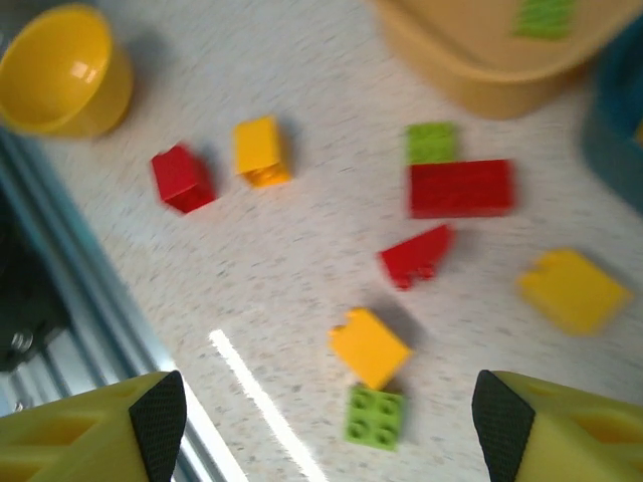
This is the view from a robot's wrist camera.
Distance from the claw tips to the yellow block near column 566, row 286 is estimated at 17.6 cm.
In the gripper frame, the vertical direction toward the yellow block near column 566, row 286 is down.
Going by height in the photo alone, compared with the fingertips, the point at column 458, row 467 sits lower.
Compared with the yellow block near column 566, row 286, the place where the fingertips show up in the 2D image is lower.
